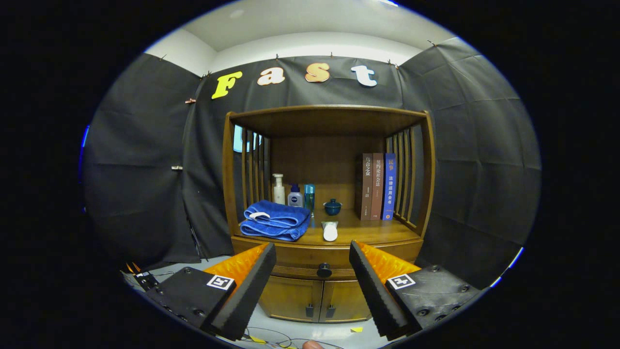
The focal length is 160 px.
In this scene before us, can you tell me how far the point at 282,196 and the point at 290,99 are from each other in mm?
867

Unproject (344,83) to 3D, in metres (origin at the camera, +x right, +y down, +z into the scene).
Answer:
(0.240, -0.881, 1.005)

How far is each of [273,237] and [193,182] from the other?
1.071 m

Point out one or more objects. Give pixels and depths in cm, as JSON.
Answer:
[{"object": "folded blue towel", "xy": [276, 220], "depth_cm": 41.8}, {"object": "shelf roof", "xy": [325, 118], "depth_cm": 42.4}, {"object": "small dark blue lidded bowl", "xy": [333, 207], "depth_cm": 59.2}, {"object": "dark round knob", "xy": [323, 269], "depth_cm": 33.2}, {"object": "countertop", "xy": [368, 232], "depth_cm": 43.1}]

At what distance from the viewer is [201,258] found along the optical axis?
0.971 m

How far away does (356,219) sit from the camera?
21.60 inches

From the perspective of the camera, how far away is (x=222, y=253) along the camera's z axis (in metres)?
1.095

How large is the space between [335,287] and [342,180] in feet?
1.623

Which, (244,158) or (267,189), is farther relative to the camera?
(267,189)

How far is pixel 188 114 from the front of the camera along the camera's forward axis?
0.948 meters

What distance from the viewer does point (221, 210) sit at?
1081 millimetres

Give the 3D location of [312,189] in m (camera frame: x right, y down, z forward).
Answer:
(-0.007, 0.037, 0.578)

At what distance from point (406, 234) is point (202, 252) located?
1.481 metres

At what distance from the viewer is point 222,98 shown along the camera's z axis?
1004 mm

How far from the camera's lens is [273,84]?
3.322ft

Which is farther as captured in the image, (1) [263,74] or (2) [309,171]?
(1) [263,74]

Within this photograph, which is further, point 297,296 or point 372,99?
point 372,99

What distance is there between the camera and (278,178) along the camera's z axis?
0.592 meters
